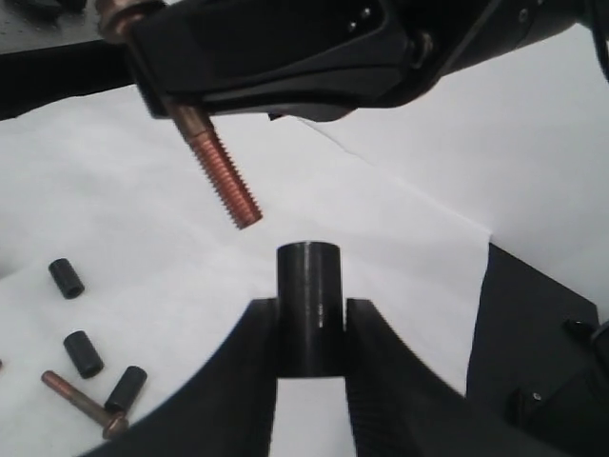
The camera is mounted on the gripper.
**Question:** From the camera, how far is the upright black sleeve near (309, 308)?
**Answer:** 4.5 in

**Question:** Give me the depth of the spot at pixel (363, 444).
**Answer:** 3.7 in

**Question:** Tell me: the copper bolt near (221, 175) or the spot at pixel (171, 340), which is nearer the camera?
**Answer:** The copper bolt near (221, 175)

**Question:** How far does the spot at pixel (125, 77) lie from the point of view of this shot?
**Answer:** 29.8 in

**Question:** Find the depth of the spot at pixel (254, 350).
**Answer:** 3.5 in

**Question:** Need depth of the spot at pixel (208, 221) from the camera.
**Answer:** 21.8 in

